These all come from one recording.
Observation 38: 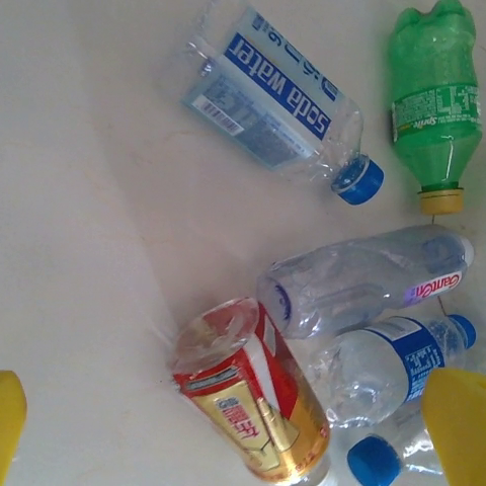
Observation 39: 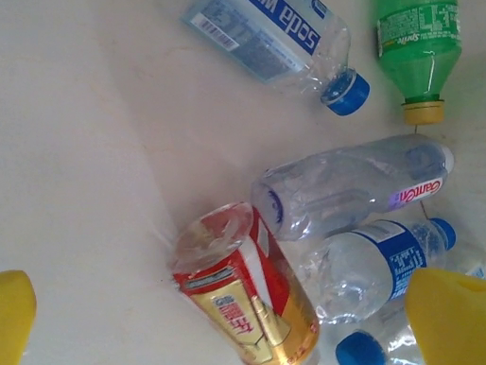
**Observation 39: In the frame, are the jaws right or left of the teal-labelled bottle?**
Left

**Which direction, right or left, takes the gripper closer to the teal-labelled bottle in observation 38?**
Right

